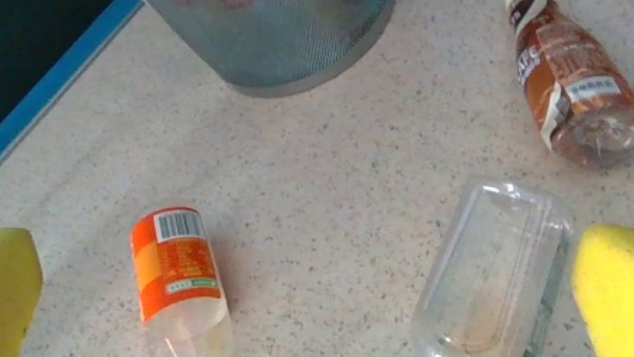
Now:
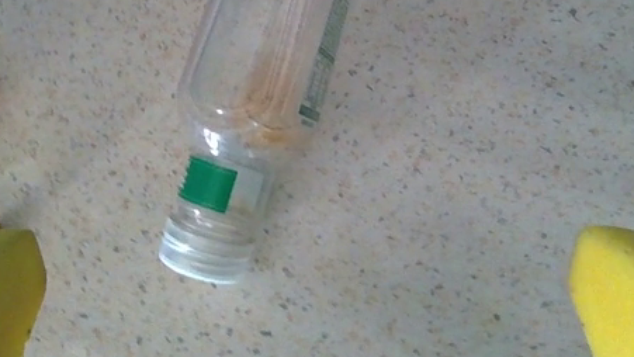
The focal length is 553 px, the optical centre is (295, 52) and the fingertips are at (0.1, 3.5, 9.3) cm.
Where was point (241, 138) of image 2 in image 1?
out of view
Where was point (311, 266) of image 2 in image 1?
out of view
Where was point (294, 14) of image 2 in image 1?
[520, 266]
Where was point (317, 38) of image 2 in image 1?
[540, 290]
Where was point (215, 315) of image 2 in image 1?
out of view
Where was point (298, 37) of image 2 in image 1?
[523, 286]
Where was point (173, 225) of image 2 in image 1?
out of view
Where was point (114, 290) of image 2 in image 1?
out of view
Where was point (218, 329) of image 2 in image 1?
out of view
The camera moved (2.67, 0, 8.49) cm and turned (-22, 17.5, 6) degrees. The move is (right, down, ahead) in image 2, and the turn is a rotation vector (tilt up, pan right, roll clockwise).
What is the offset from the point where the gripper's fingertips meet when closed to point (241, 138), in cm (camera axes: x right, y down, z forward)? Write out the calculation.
In image 1: out of view, so can't triangulate
Depth by eye ≈ 22.9 cm
Right of the camera = (x − centre x) × depth / focal length = (241 − 295) × 22.9 / 553 = -2.2 cm
Down from the camera = (y − centre y) × depth / focal length = (138 − 52) × 22.9 / 553 = 3.6 cm
From the fingertips = (right, down, depth) − fingertips = (-2.2, 3.6, 22.9) − (0.1, 3.5, 9.3) = (-2.3, 0.1, 13.6) cm
Between the fingers? no
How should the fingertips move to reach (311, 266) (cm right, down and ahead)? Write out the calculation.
In image 1: out of view, so can't triangulate
Depth by eye ≈ 25.7 cm
Right of the camera = (x − centre x) × depth / focal length = (311 − 295) × 25.7 / 553 = 0.7 cm
Down from the camera = (y − centre y) × depth / focal length = (266 − 52) × 25.7 / 553 = 9.9 cm
From the fingertips = (right, down, depth) − fingertips = (0.7, 9.9, 25.7) − (0.1, 3.5, 9.3) = (0.6, 6.4, 16.4) cm
Between the fingers? no
